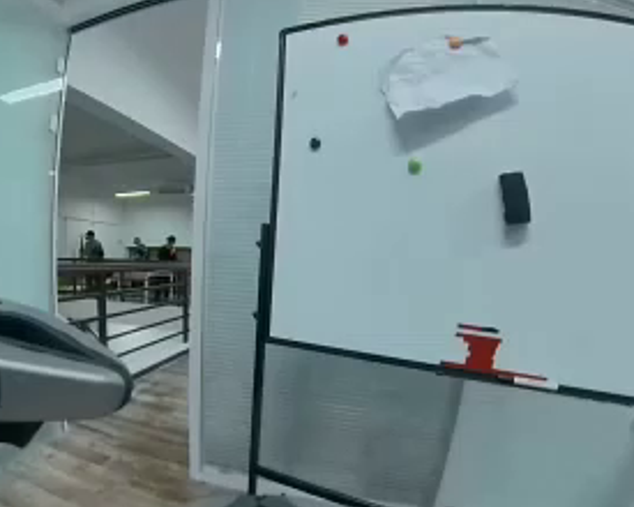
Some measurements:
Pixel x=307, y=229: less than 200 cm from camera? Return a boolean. true
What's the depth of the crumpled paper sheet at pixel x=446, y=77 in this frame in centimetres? 80.6
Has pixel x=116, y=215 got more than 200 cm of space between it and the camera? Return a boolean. true
